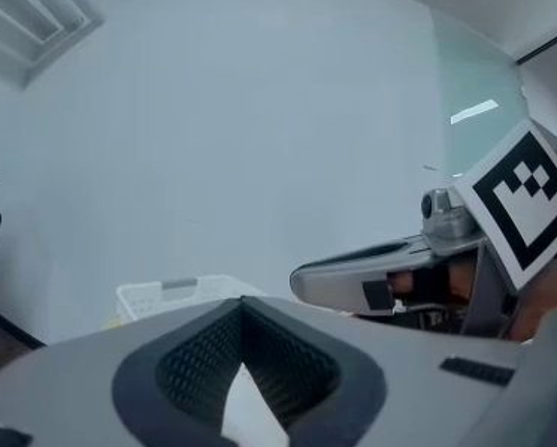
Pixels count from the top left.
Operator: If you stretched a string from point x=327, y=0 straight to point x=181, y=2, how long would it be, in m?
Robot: They're about 0.818 meters apart.
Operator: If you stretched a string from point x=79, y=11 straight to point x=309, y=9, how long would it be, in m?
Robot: They're about 1.299 meters apart.
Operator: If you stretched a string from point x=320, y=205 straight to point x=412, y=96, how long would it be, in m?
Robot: They're about 0.758 meters apart.
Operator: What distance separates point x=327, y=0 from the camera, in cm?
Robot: Close to 88.3 centimeters.
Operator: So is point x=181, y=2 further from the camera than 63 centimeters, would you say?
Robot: Yes
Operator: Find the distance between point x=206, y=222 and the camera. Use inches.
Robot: The depth is 35.2 inches.
